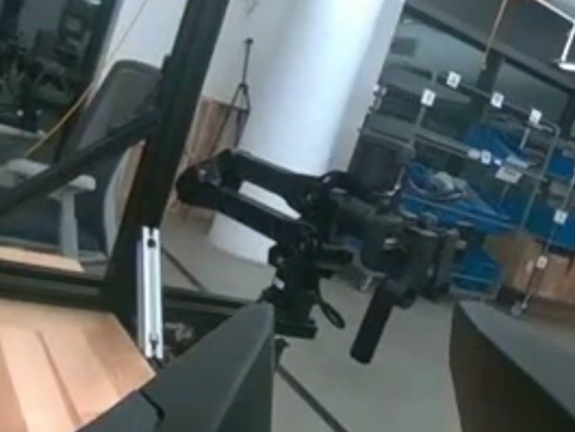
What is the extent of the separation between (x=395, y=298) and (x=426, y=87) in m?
4.661

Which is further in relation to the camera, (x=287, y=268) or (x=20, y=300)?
(x=287, y=268)

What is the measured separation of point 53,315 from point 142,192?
16.4 centimetres

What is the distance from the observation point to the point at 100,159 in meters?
0.769

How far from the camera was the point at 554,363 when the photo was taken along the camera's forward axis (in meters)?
0.081

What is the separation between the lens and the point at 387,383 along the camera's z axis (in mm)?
3664

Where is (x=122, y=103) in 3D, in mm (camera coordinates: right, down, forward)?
(-618, -425, 2664)

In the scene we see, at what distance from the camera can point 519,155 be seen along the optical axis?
5497mm

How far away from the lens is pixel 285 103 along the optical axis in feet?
15.188

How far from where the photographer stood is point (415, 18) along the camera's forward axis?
5181 mm

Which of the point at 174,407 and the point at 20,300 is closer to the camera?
the point at 174,407

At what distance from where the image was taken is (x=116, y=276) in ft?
2.663

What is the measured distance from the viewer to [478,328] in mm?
93

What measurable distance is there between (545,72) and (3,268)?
5.393 metres

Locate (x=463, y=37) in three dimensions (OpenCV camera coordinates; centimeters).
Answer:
(134.0, -135.4, 529.6)

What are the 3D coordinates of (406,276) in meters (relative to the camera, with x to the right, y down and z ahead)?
(0.135, 0.068, 0.794)

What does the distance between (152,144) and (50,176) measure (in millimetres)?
114

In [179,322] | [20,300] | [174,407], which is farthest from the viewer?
[179,322]

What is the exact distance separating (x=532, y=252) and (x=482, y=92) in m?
1.366

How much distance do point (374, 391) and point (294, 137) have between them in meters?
1.868

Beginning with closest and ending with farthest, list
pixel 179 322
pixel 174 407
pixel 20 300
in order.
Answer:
pixel 174 407 < pixel 20 300 < pixel 179 322

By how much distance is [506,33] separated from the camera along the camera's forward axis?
17.653 feet
